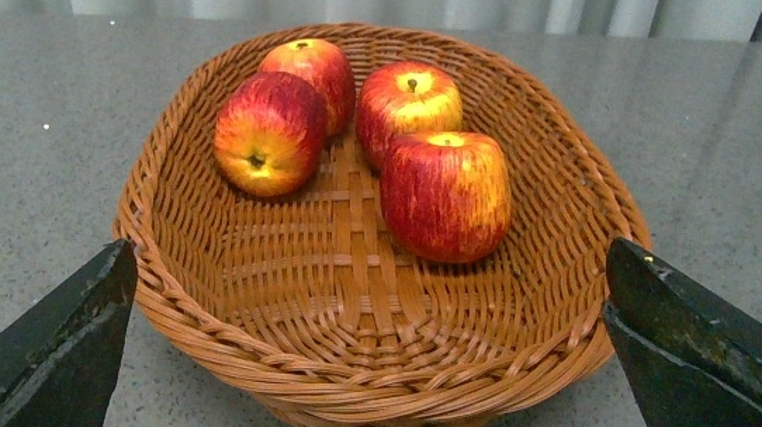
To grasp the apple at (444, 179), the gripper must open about 63 mm.
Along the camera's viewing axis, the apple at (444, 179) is 263 mm out.
